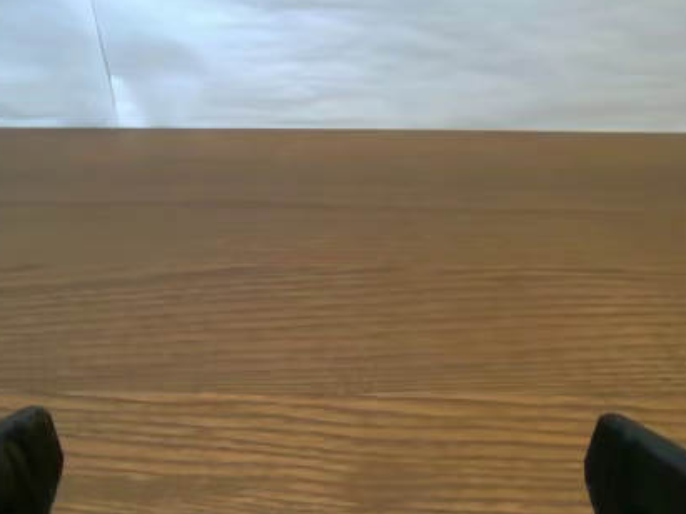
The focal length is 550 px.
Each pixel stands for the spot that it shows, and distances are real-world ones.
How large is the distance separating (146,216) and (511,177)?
13.44 inches

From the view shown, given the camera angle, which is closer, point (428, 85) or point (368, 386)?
point (368, 386)

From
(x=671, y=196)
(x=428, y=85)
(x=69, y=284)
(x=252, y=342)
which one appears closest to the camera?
(x=252, y=342)

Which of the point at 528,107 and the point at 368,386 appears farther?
the point at 528,107

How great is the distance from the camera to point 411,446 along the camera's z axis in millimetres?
286

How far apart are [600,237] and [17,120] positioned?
0.616 meters

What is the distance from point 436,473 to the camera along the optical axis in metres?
0.274

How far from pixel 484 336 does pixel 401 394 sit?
76mm

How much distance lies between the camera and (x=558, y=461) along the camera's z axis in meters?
0.282

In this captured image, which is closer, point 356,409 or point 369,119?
point 356,409

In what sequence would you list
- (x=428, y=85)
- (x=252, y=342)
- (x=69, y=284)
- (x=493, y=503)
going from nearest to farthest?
(x=493, y=503), (x=252, y=342), (x=69, y=284), (x=428, y=85)

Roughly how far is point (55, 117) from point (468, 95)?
18.14 inches

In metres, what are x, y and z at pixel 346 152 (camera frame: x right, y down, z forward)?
(0.003, -0.108, 0.573)

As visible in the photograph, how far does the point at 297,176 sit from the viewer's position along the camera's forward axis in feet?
1.736

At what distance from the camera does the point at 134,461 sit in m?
0.271

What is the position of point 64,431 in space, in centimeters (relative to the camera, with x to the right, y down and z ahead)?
(-15.0, 9.4, 28.5)

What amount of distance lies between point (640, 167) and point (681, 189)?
0.047 metres

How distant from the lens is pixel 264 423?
29.4 cm

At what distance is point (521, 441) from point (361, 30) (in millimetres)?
432

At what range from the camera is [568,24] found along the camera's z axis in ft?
1.846

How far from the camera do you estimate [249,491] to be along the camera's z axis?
0.855 ft

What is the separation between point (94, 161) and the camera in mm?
546

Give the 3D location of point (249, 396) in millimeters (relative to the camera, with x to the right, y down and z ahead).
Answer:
(-54, 80, 309)
